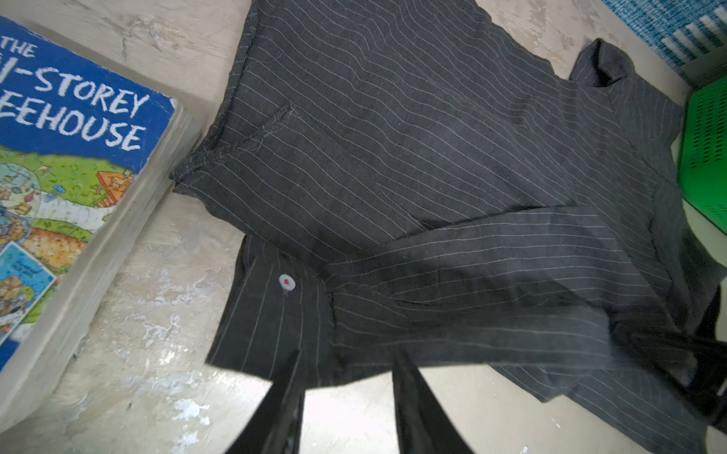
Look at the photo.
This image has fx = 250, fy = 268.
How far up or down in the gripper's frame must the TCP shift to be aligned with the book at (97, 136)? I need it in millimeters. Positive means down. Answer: -60
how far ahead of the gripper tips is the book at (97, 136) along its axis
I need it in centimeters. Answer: 10.5
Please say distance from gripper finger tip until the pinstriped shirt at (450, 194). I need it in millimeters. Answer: 208
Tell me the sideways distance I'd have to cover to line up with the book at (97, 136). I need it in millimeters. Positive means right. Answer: -157
